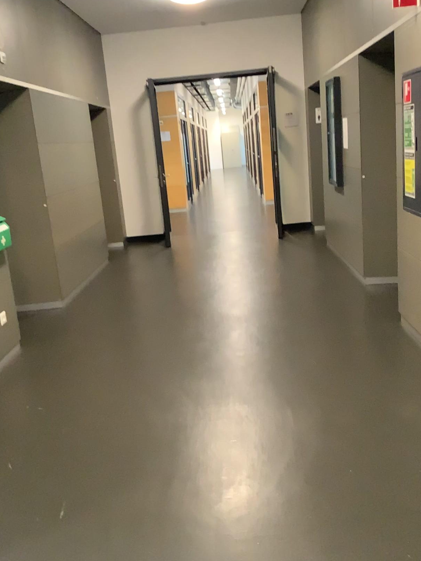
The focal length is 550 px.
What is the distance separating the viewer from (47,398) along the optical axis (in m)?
3.45

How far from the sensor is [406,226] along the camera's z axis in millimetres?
3931

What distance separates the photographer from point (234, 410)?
307 centimetres

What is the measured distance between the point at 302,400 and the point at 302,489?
80 cm

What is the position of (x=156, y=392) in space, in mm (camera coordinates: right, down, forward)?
(-329, 685, 3387)

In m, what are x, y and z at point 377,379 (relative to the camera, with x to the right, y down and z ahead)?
(0.98, 0.58, 3.28)

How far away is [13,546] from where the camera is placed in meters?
2.16

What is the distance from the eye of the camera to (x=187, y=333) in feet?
14.4

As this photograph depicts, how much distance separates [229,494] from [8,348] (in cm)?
245

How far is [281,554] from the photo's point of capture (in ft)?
6.59

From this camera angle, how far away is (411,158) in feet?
11.8

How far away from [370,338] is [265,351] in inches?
29.5

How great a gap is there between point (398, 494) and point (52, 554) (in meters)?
1.38

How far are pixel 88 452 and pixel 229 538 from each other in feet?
3.16

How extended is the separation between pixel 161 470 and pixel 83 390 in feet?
3.67

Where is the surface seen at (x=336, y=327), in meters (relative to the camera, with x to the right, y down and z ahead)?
(0.95, 0.36, 4.21)

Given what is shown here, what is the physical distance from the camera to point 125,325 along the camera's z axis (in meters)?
4.73

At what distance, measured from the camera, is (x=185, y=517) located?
88.3 inches
